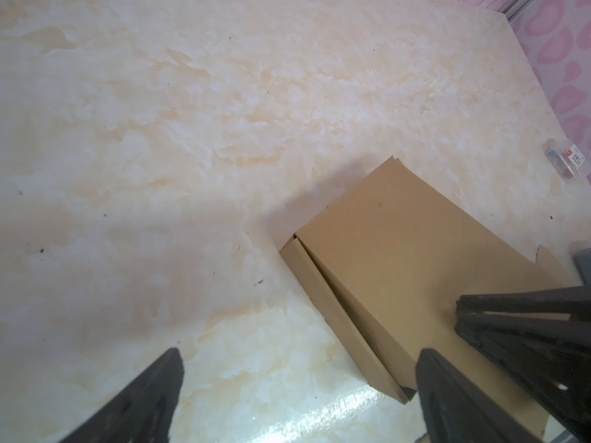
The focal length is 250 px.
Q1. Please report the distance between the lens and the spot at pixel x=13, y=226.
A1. 7.6 inches

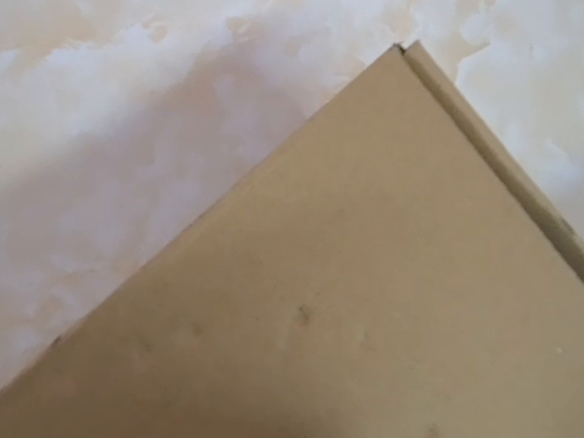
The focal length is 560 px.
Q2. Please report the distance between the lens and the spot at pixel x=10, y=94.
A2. 6.1 inches

